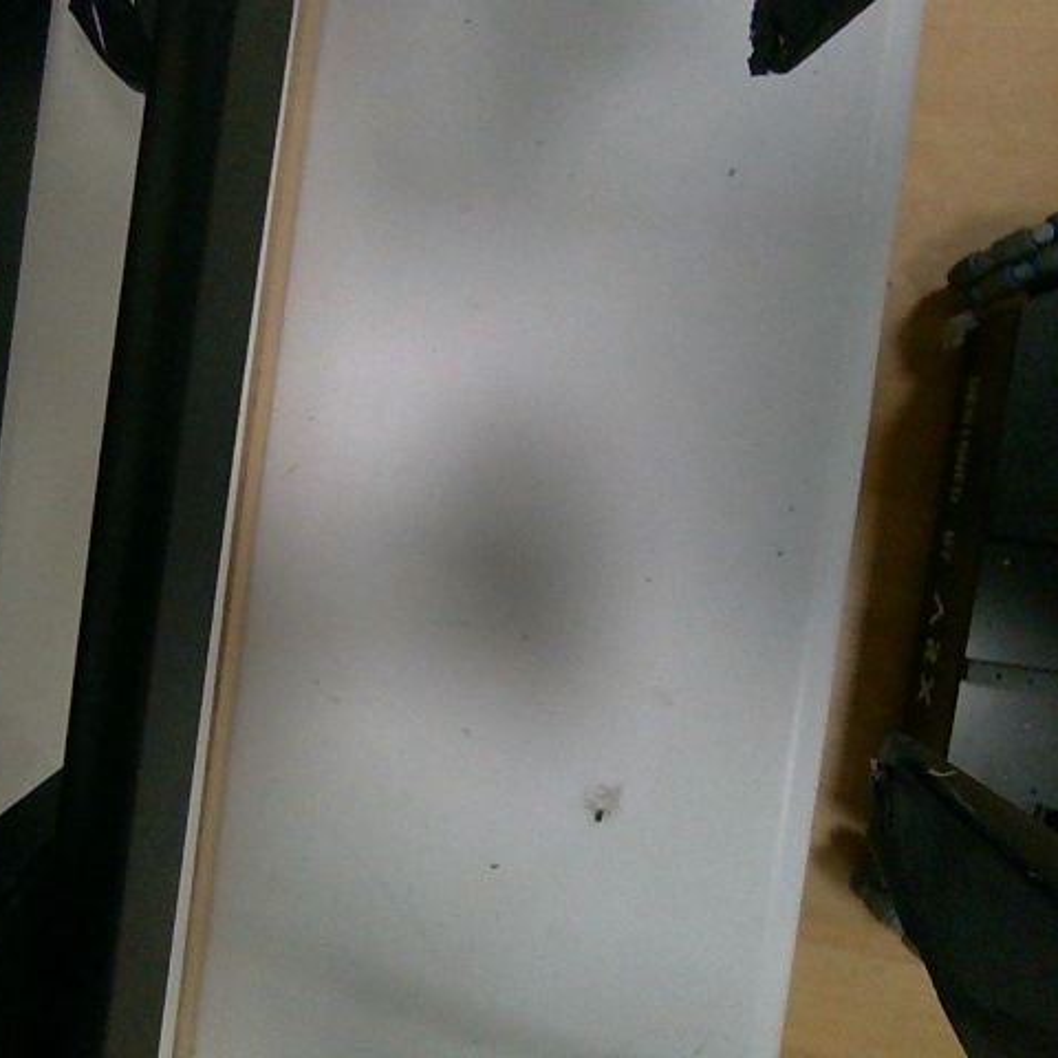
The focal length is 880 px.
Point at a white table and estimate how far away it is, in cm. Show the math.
Pixel: (536, 554)
Endpoints: (248, 494), (850, 563)
Span in the image = √((850 - 248)² + (563 - 494)²) = 606 px
True span ≈ 15.9 cm
Distance = focal length × true span / span in the image = 880 × 15.9 / 606 = 23.1 cm
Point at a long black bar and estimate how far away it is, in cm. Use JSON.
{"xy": [188, 441], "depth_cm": 7.4}
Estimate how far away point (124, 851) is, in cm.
7.8
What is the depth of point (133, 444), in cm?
7.3
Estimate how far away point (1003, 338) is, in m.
0.79
